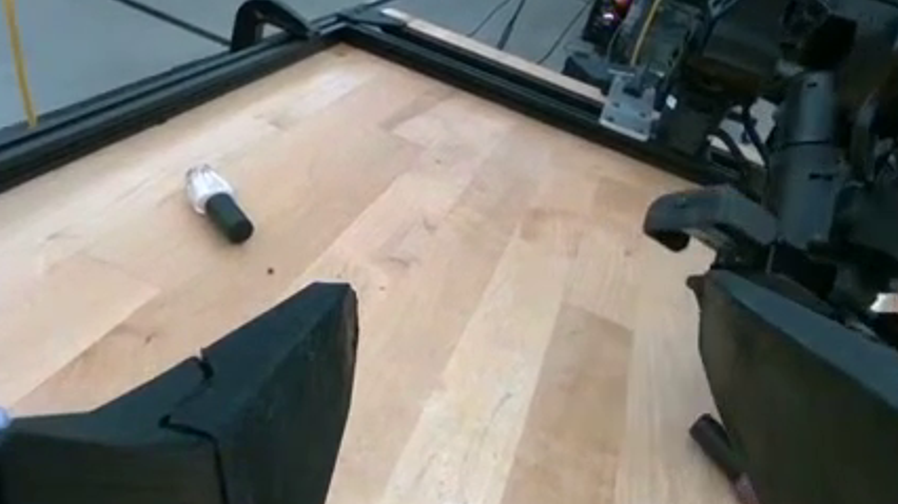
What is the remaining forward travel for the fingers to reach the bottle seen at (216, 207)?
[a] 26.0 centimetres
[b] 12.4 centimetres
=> [a] 26.0 centimetres
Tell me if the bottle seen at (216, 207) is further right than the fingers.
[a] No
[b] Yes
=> [a] No
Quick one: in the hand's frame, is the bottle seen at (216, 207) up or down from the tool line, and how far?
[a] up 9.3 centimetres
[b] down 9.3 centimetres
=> [b] down 9.3 centimetres
